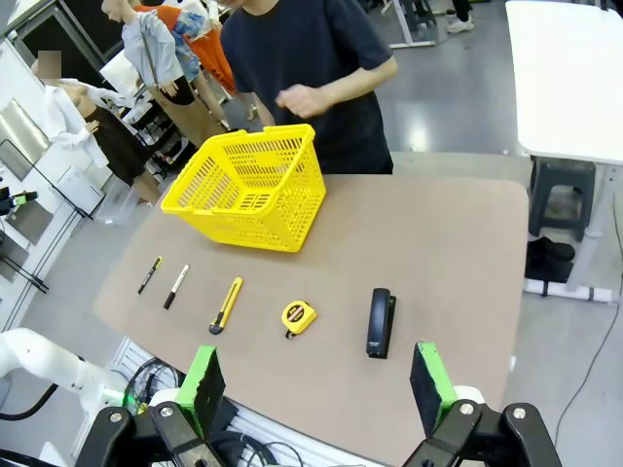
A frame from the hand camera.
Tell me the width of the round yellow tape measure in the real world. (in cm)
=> Just about 6.2 centimetres.
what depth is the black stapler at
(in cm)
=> Roughly 57.1 centimetres from the viewpoint.
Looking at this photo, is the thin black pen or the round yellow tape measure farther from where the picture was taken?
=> The farther one is the thin black pen.
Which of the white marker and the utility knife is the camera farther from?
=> The white marker, it's more distant.
